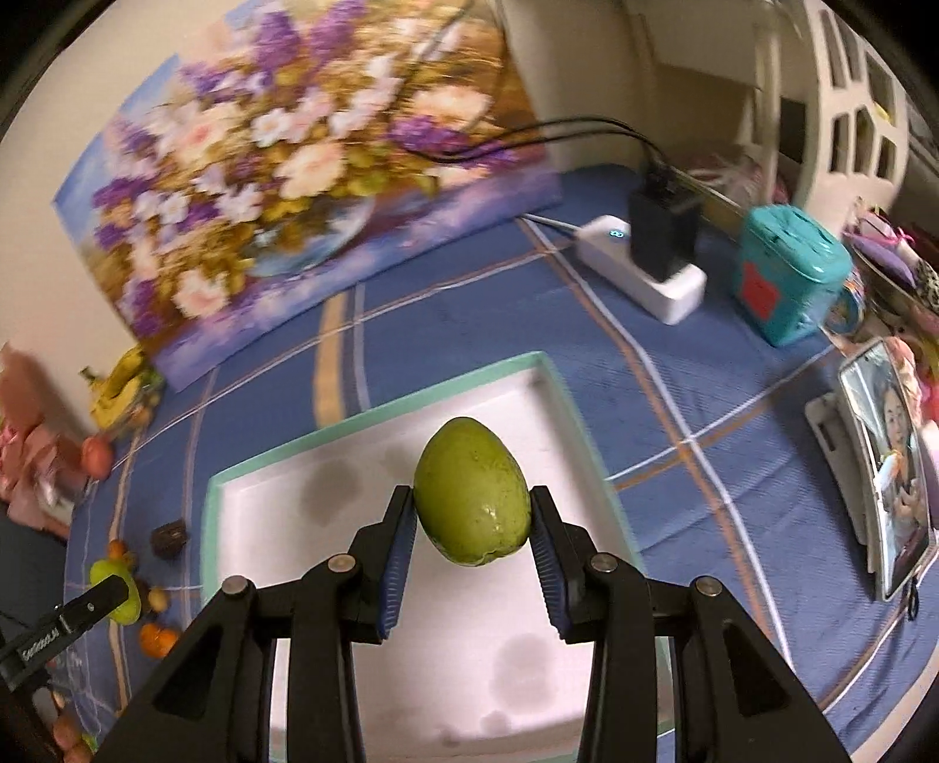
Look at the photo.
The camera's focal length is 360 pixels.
A scan reads the image's pixels row by row starting from the top. Which does it reach first, the green fruit at pixel 470,493 or the flower painting?
=> the flower painting
Of the flower painting and the green fruit at pixel 470,493, is the flower painting the one that isn't nearer the camera?
=> yes
A cursor meant for the flower painting was placed on the green fruit at pixel 470,493 by mistake. Which direction, as seen in this photo, corrects it: left or right?
=> left
If the camera faces along -z, as in OpenGL, which would have the smaller z coordinate, the flower painting or the green fruit at pixel 470,493?
=> the flower painting
Sweeping across the image from its left edge, which of the green fruit at pixel 470,493 or the flower painting would the gripper draw level with first?
=> the flower painting
